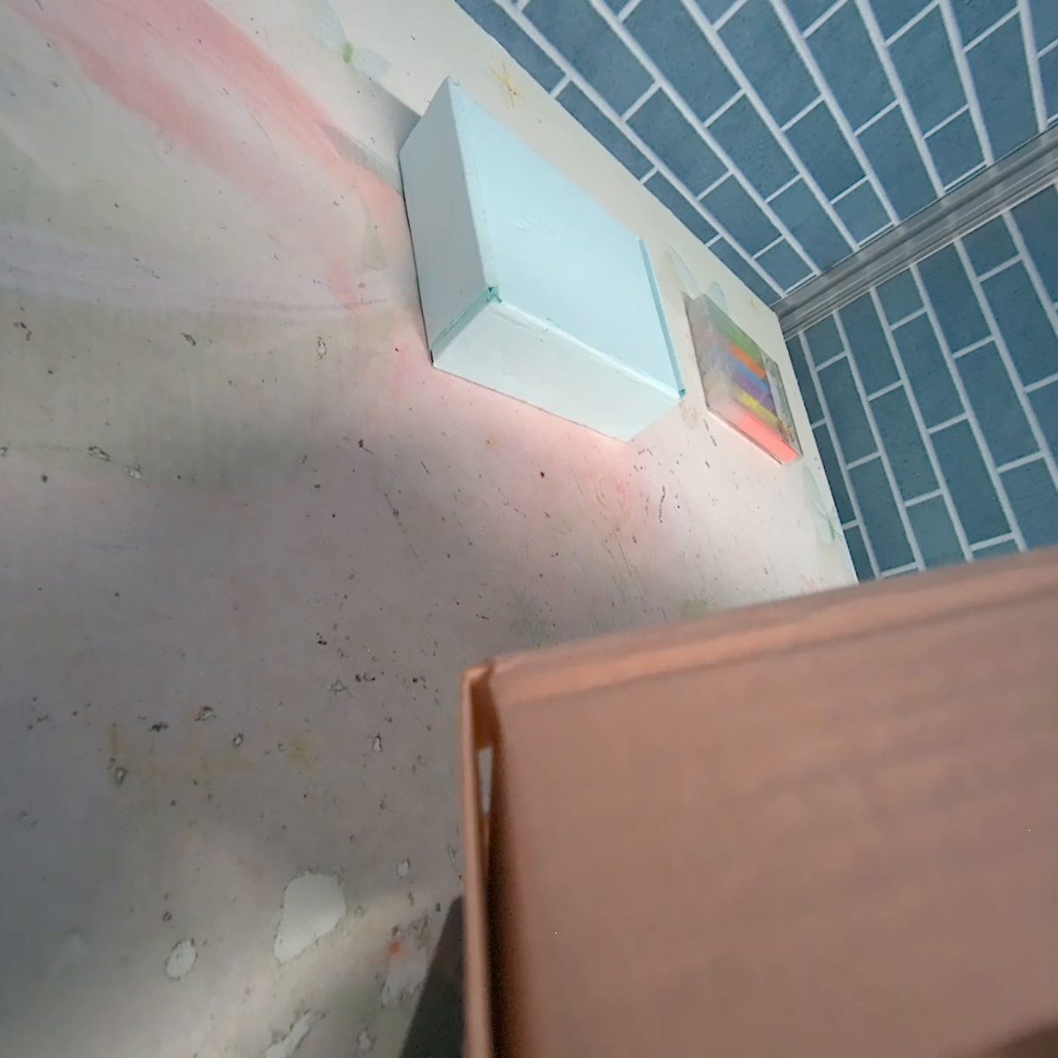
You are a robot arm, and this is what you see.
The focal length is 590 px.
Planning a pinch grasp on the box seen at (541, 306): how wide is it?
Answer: About 17.1 centimeters
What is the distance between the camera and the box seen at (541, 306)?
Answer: About 25.6 centimeters
